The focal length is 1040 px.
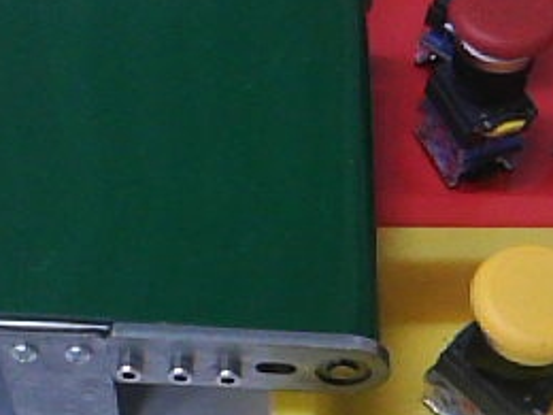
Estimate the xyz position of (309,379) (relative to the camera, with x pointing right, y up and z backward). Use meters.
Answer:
(0.010, -0.050, -0.304)

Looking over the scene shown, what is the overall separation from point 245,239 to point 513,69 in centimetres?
12.1

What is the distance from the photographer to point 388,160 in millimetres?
424

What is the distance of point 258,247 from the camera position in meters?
0.311

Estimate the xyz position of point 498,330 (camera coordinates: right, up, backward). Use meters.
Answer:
(0.061, -0.034, -0.290)

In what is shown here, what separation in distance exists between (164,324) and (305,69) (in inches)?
4.29

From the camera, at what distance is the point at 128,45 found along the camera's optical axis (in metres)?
0.356

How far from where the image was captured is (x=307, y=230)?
0.315 meters

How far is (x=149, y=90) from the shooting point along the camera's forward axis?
1.133 feet

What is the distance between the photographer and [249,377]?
0.993 feet

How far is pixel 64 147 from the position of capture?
1.077ft

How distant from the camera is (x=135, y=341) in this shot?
0.292 meters

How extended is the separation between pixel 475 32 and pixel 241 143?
0.091m

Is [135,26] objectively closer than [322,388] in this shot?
No

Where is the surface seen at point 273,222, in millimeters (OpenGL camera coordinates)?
(-1, -5, -317)

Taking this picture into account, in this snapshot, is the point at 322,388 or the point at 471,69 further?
the point at 471,69

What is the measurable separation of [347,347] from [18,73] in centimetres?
14.4

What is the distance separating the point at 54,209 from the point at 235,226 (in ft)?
0.180

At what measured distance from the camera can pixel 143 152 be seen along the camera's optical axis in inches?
12.99

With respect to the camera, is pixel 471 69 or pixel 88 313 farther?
pixel 471 69

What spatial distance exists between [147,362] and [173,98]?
0.092 meters
